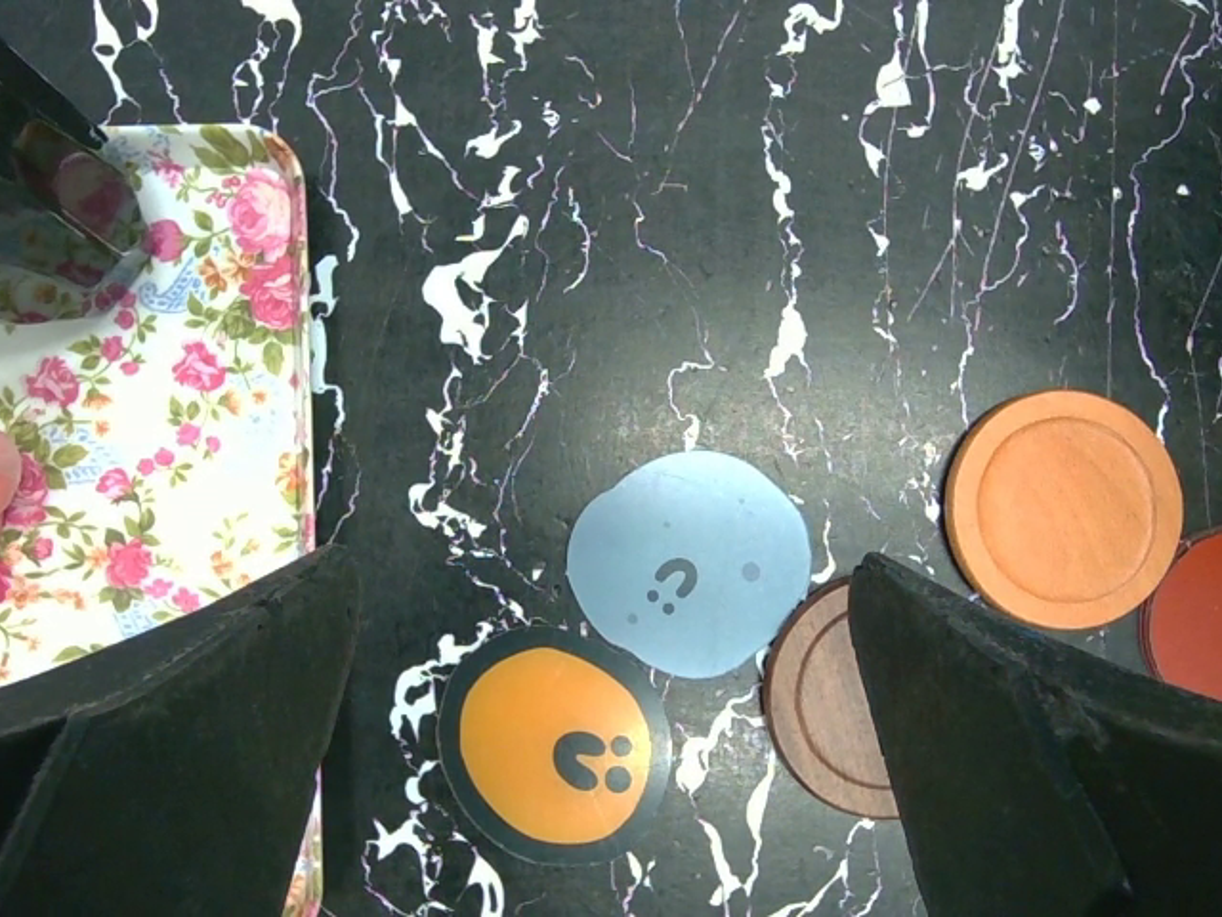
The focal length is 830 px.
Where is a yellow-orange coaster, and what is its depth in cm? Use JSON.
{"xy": [554, 726], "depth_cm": 30.5}
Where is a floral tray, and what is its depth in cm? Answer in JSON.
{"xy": [144, 396], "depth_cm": 30.3}
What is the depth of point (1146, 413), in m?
0.317
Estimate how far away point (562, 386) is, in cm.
31.2
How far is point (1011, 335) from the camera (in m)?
0.317
